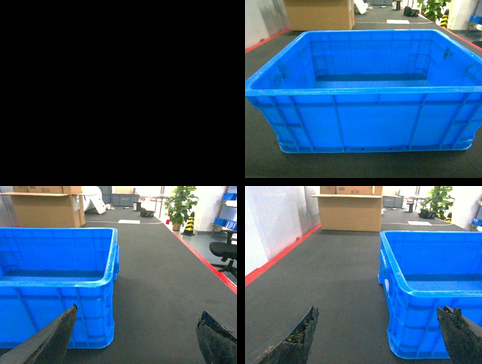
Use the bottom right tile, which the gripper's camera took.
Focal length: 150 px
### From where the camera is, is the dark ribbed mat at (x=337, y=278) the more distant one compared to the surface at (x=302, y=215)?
no

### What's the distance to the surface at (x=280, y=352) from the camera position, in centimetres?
approximately 6.6 centimetres

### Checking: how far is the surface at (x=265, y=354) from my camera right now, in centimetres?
approximately 6.2 centimetres

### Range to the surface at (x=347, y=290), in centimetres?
approximately 48.6 centimetres

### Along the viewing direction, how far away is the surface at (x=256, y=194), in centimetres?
approximately 60.5 centimetres

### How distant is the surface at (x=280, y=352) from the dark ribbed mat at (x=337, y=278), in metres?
approximately 0.484 metres

